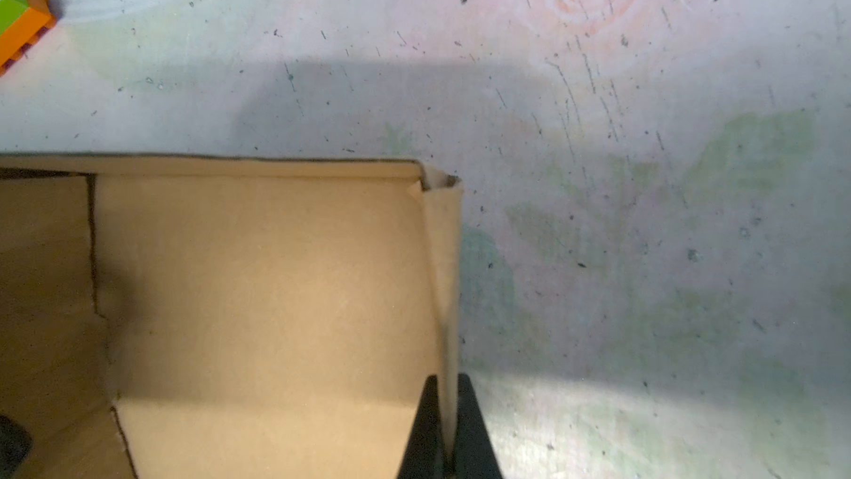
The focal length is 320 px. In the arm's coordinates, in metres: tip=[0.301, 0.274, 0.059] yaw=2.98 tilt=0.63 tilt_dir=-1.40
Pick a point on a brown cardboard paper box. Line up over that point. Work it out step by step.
Brown cardboard paper box: pixel (221, 327)
Going straight down, the gripper lands at: (465, 346)
Gap right in the picture ≈ -0.093 m
Gap up in the picture ≈ 0.011 m
Picture right, in the arm's axes = (cos(yaw), sin(yaw)) = (cos(2.98), sin(2.98)) = (-0.987, 0.161)
Picture up, in the arm's axes = (-sin(yaw), cos(yaw)) = (-0.161, -0.987)
Move = gap right × picture right + gap up × picture up = -0.093 × (-0.987, 0.161) + 0.011 × (-0.161, -0.987) = (0.090, -0.026) m
Target = tip + move = (0.301, 0.274) + (0.090, -0.026) = (0.391, 0.248) m
Distance to move = √(0.090² + (-0.026)²) = 0.094 m
Lined up to begin with (within 0.02 m)? 0.094 ≥ 0.02, so no
